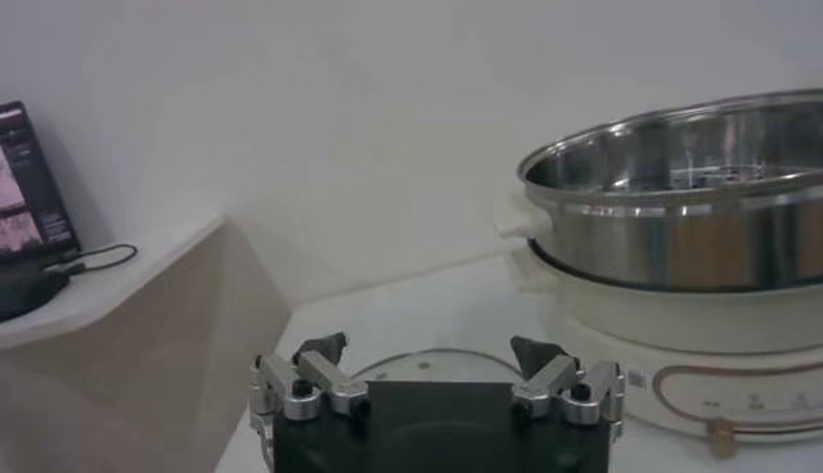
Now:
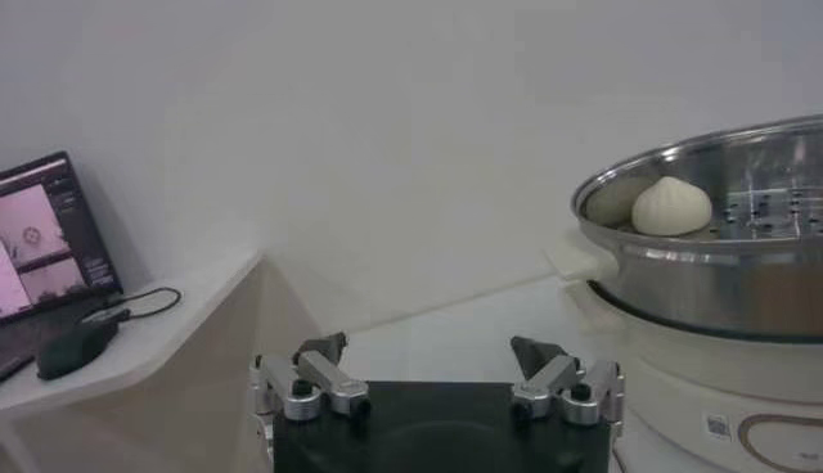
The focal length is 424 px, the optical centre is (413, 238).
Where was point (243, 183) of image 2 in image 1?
[208, 144]
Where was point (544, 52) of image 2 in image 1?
[512, 28]
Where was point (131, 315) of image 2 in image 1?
[84, 268]
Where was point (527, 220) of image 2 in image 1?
[490, 195]
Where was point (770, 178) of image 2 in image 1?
[706, 156]
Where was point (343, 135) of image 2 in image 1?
[311, 101]
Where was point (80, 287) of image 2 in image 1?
[36, 242]
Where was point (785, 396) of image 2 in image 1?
[692, 346]
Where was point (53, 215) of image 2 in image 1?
[7, 167]
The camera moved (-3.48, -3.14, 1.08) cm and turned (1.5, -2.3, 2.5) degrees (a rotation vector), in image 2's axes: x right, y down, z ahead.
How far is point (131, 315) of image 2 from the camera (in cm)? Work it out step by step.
Match in image 1: (84, 268)
Lens distortion: small
Corrected for the turn = (84, 268) rotated by (-1.5, 2.3, -2.5) degrees = (111, 292)
Disparity in y = 292 - 315 = -23 px
Pixels from centre = 292 - 238 = 54 px
Depth = (focal length × move down - pixels from centre × move ahead) / disparity = (424 × (-3.14) - 54 × 1.08) / (-23) = (-1331.36 - 58.32) / (-23) = -1389.68 / (-23) = 60.4 cm
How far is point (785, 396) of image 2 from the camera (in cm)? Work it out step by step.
Match in image 1: (692, 346)
Lens distortion: small
Corrected for the turn = (692, 346) rotated by (-1.5, 2.3, -2.5) degrees = (724, 348)
Disparity in x = 724 - 785 = -61 px
Pixels from centre = 724 - 413 = 311 px
Depth = (focal length × move right - pixels from centre × move ahead) / disparity = (424 × (-3.48) - 311 × 1.08) / (-61) = (-1475.52 - 335.88) / (-61) = -1811.4 / (-61) = 29.7 cm
